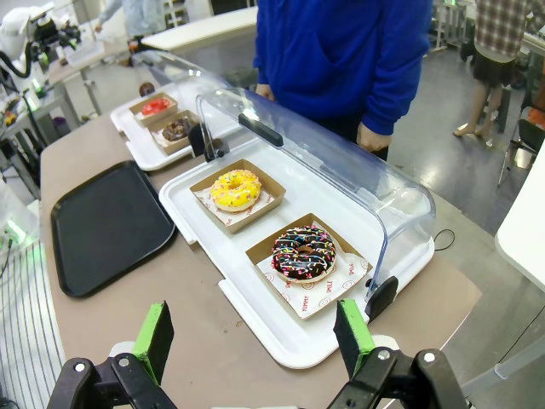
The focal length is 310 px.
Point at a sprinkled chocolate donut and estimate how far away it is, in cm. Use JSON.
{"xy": [303, 251], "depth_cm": 44.1}
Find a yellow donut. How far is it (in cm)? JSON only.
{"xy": [237, 189], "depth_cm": 55.5}
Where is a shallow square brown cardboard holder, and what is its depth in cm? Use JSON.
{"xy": [271, 187], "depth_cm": 56.3}
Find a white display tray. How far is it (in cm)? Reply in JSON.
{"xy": [298, 342], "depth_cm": 38.4}
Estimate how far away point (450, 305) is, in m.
0.39
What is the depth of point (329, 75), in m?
0.64
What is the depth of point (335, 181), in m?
0.33
